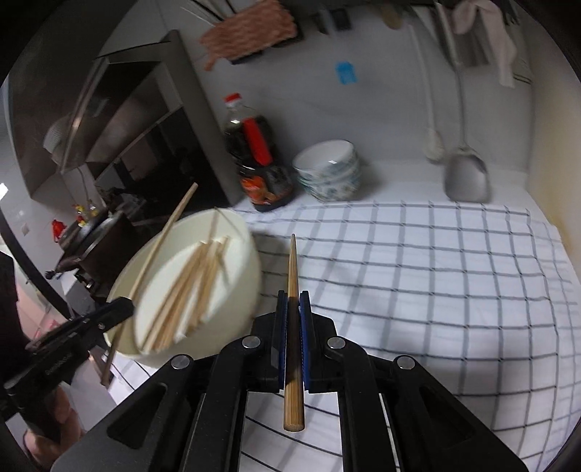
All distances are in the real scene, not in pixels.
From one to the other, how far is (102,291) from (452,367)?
0.661 m

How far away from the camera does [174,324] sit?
27.1 cm

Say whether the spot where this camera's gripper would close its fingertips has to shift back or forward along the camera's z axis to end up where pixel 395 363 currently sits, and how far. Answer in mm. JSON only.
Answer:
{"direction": "back", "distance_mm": 65}

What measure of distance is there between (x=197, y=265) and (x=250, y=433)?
0.913 feet

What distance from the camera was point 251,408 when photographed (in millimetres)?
187

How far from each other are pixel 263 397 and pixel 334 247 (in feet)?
0.748

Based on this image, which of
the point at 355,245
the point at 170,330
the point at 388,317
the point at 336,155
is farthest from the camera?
the point at 336,155

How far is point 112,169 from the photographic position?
63.6 centimetres

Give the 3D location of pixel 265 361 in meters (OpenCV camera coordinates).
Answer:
(-0.009, 0.040, 0.072)

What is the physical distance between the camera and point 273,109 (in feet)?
1.360

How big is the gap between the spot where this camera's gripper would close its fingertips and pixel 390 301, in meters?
0.157

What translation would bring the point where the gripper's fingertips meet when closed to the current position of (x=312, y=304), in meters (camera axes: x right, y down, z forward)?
(0.025, 0.034, 0.140)

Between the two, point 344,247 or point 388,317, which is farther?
point 344,247

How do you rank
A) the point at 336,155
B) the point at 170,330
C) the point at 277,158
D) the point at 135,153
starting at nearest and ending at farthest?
the point at 170,330
the point at 336,155
the point at 277,158
the point at 135,153

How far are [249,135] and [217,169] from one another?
161 millimetres

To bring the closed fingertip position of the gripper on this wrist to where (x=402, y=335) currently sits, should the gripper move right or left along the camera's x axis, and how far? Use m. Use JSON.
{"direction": "right", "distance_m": 0.115}

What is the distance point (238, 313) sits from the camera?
0.241m

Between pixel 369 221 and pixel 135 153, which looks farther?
pixel 135 153

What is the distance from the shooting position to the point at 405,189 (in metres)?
0.390

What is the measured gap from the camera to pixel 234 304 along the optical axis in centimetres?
23.0

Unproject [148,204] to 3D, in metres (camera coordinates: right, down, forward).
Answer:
(-0.536, -0.161, 0.699)

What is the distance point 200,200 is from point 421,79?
0.600 m

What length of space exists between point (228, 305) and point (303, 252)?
15.6cm

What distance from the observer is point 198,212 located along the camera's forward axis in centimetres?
61.6

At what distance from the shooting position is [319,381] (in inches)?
2.59

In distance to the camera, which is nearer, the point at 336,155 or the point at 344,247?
the point at 344,247

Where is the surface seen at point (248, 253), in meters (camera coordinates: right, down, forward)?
(-0.050, 0.007, 0.255)
